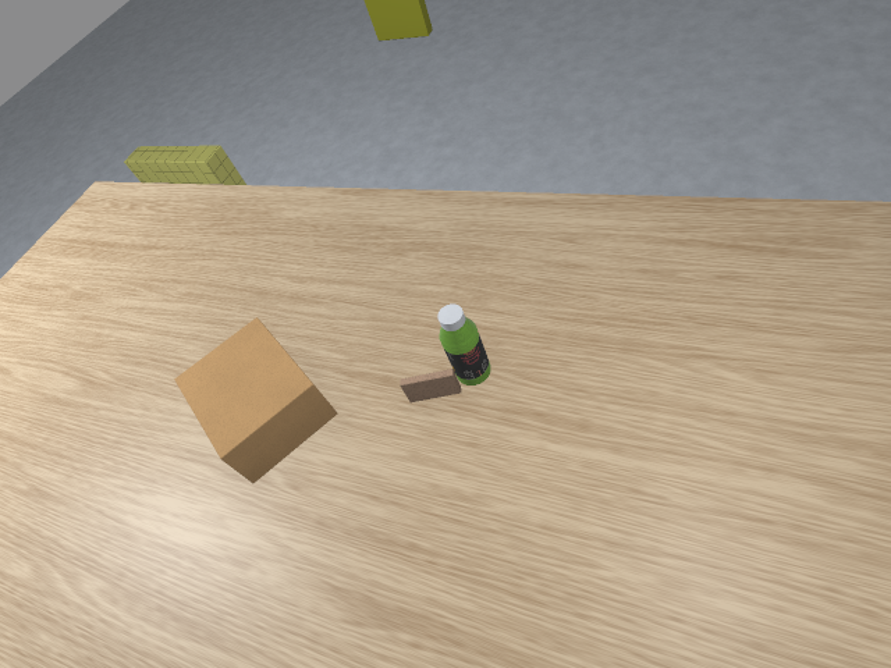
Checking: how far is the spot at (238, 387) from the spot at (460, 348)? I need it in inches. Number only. 12
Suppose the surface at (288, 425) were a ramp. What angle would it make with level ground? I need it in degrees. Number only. 90
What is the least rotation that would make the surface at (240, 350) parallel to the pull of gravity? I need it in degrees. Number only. 90
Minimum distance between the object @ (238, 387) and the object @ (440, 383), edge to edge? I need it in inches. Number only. 4
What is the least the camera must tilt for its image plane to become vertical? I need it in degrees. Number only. 50
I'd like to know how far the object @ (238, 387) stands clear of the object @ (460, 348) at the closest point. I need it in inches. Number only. 7
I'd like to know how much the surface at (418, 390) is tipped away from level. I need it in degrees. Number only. 90
